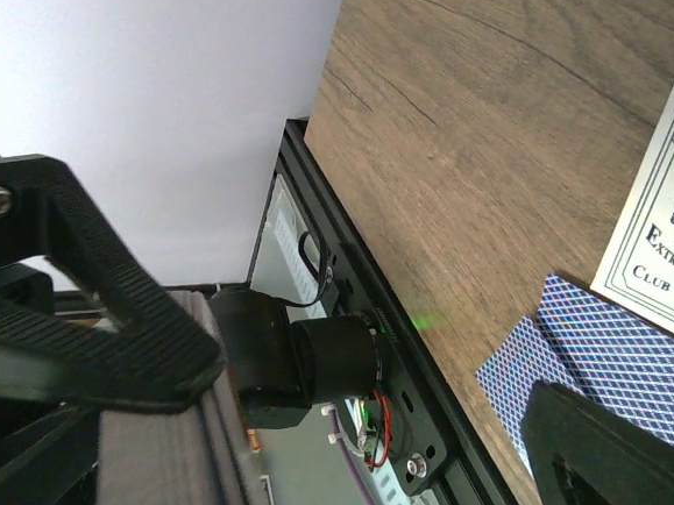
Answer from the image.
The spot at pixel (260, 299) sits three hundred one millimetres from the camera.
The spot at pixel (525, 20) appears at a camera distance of two hundred thirty-one millimetres.
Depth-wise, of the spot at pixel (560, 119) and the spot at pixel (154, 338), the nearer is the spot at pixel (154, 338).
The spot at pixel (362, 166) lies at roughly three hundred eighty-one millimetres from the camera.
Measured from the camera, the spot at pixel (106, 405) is seventy-two millimetres away.
